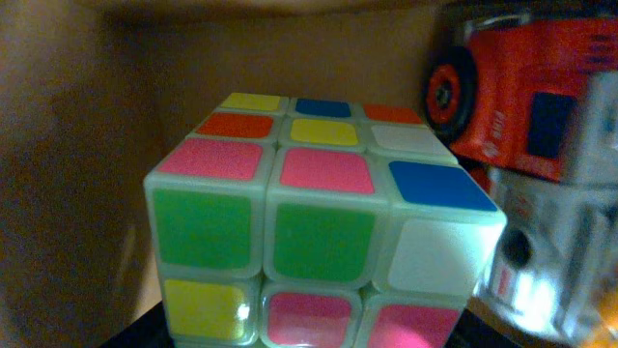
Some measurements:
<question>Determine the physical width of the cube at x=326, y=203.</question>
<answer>2 centimeters</answer>
